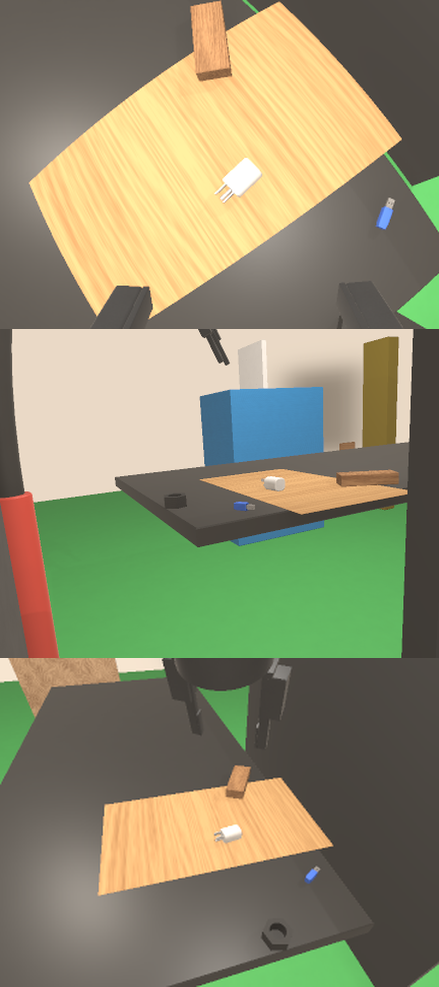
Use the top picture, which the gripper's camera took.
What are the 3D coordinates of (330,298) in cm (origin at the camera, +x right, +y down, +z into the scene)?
(12.4, 14.9, 32.5)

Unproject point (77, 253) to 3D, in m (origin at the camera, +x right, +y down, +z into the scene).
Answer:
(-0.187, 0.112, 0.382)

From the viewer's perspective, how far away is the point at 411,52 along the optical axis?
0.624 metres

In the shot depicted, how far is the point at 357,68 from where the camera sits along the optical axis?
2.910 ft

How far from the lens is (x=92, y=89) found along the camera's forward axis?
1.413 ft

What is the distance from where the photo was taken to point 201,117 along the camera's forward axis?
1.292 feet

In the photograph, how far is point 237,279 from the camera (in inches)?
13.61

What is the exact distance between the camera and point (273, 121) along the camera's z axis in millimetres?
379

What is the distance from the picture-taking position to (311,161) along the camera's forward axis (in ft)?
1.187

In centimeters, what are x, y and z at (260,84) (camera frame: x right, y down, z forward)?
(5.0, -9.9, 39.2)

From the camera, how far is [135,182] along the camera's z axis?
0.389 m

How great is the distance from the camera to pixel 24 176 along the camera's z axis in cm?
42.1
